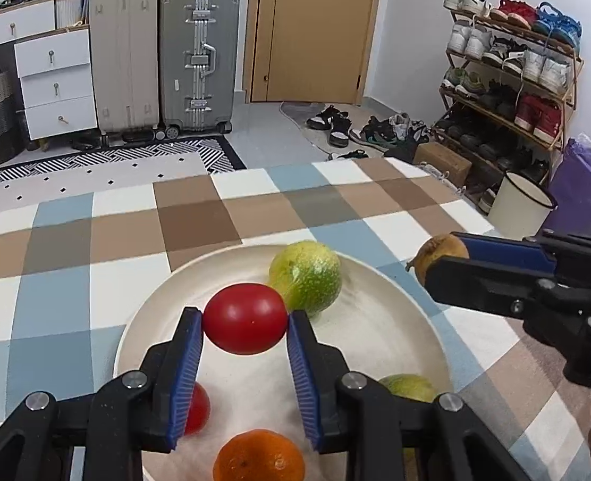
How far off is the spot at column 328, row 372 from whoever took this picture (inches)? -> 3.4 in
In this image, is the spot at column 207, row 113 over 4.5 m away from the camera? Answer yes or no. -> No
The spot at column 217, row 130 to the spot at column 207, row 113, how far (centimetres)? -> 19.8 cm
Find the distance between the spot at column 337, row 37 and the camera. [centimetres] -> 246.2 cm
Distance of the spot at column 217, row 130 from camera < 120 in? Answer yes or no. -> Yes
